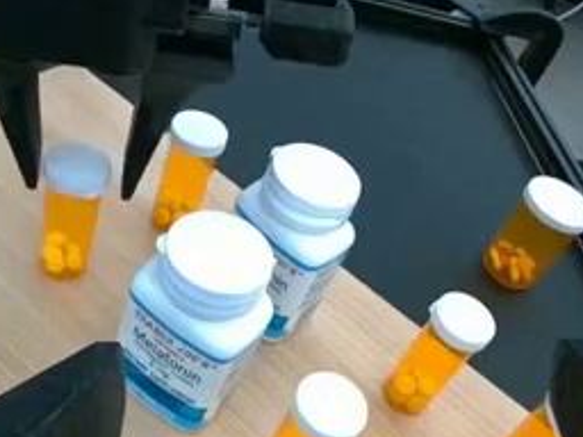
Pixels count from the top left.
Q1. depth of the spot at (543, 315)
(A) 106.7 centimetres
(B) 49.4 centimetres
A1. B

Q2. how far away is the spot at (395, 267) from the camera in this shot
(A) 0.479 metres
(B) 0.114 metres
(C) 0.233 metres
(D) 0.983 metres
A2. A

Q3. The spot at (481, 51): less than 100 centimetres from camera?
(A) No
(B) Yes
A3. B

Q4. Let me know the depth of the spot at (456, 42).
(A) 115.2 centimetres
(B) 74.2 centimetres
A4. B

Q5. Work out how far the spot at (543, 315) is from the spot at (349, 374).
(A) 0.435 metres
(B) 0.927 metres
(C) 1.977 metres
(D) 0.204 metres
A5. D

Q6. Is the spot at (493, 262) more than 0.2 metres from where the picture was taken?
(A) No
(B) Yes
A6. B

